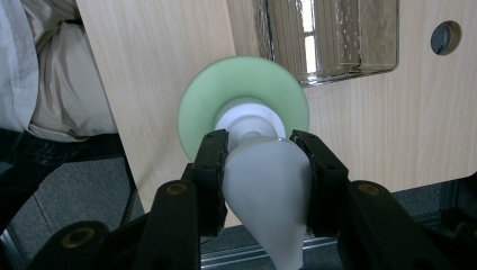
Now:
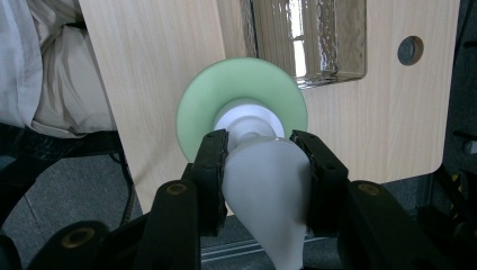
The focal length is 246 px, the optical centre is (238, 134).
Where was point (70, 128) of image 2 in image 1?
[70, 131]
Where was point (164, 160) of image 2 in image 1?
[170, 165]
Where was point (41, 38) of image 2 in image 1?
[35, 35]
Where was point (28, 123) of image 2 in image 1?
[26, 126]
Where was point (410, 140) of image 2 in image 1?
[443, 139]
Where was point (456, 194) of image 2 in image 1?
out of view
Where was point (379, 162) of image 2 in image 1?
[408, 165]
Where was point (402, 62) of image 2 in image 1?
[435, 51]
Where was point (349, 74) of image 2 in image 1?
[375, 67]
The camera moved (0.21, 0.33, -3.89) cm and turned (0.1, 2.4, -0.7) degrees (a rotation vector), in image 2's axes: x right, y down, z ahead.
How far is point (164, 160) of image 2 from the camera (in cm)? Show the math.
In image 1: (170, 165)
Lens distortion: small
Without the rotation = (170, 165) rotated by (-0.1, -2.4, 0.7) degrees = (158, 165)
Parallax in x = 158 - 164 = -6 px, too small to triangulate
Depth by eye ≈ 41.7 cm
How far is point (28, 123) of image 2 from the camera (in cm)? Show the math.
In image 1: (26, 126)
Lens distortion: small
Without the rotation = (26, 126) rotated by (-0.1, -2.4, 0.7) degrees = (7, 123)
Parallax in x = 7 - 28 = -21 px
Pixels from centre = 7 - 238 = -231 px
Depth = (focal length × move right - pixels from centre × move ahead) / parallax = (246 × 0.21 - (-231) × (-3.89)) / (-21) = (51.66 - 898.59) / (-21) = -846.93 / (-21) = 40.3 cm
